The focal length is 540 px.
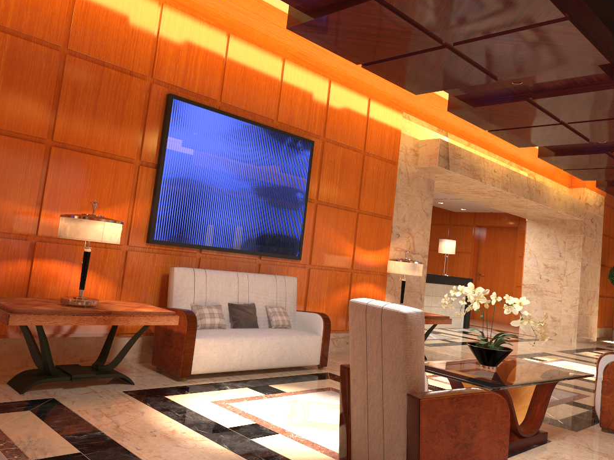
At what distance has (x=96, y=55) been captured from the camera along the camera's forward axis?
4733 millimetres

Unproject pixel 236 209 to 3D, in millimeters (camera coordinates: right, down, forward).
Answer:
(-754, -224, 5806)

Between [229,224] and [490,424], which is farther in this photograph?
[229,224]

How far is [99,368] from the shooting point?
4.29 m

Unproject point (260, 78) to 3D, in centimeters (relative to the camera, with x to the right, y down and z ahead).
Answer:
(-52, -169, 603)

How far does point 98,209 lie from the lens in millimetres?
4811

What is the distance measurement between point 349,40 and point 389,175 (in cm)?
287

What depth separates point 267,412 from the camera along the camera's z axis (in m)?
4.05

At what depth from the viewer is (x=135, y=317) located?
4.16 metres

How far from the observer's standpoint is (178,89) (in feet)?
17.5

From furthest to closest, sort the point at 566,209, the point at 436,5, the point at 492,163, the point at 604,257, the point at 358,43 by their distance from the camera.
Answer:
the point at 604,257 > the point at 566,209 > the point at 492,163 > the point at 358,43 > the point at 436,5

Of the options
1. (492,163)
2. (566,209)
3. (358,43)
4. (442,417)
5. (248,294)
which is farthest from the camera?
(566,209)

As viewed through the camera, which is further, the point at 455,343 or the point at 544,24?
the point at 455,343

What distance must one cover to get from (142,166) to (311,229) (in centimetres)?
232

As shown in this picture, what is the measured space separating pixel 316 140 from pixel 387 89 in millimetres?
1694

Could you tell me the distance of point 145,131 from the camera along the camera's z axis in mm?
5089

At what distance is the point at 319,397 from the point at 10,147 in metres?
3.24

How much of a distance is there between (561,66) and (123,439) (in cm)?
494

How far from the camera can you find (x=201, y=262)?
5.59 meters

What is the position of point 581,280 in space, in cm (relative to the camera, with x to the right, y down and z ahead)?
(620, 115, 1234)

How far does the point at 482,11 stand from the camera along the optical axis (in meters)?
4.33

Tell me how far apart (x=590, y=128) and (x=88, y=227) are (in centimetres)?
634

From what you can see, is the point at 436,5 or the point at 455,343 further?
the point at 455,343
